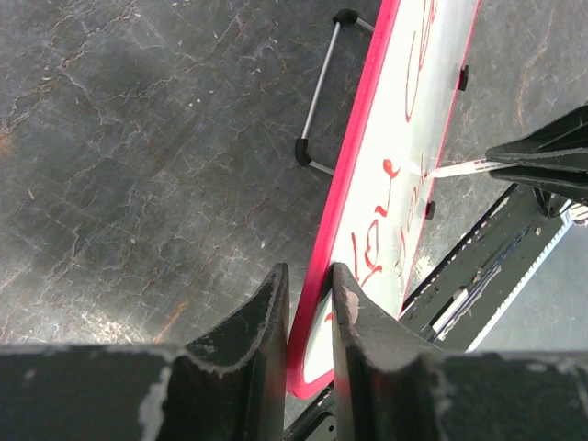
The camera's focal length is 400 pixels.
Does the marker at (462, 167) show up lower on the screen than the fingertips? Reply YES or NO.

NO.

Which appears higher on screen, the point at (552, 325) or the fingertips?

The fingertips.

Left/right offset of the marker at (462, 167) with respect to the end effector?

Right 12.7 cm.

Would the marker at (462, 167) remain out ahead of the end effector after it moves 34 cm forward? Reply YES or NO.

NO.

